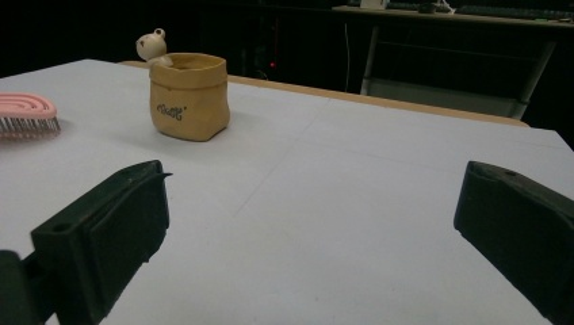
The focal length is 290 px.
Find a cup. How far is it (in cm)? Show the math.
Location: (190, 98)
Opposite edges: (150, 89), (226, 84)
Span in the image = √((226 − 150)² + (89 − 84)²) = 76 px
Real span ≈ 7.6 cm
Depth = focal length × real span / span in the image = 290 × 7.6 / 76 = 29.0 cm
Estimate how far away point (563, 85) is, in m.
1.321
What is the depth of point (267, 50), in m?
2.036
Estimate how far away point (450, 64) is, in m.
1.492
